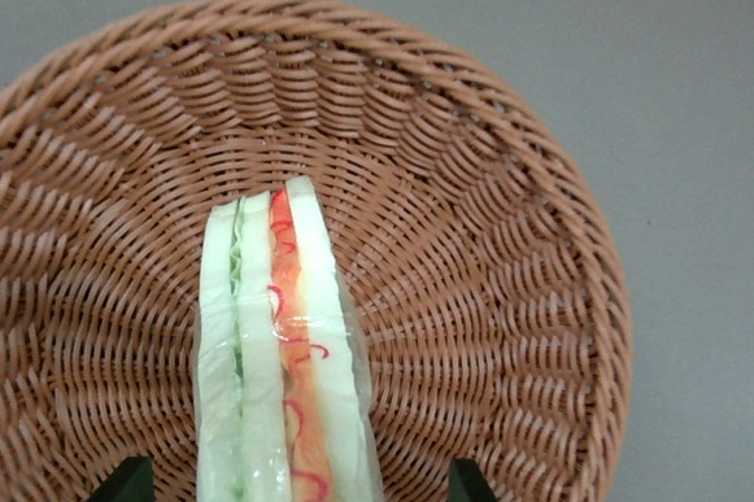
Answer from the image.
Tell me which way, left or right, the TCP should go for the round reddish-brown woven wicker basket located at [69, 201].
From what I can see, left.
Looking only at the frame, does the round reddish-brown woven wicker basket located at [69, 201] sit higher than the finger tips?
Yes.
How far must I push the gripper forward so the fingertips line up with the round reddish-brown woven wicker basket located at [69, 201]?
Approximately 2.8 in.
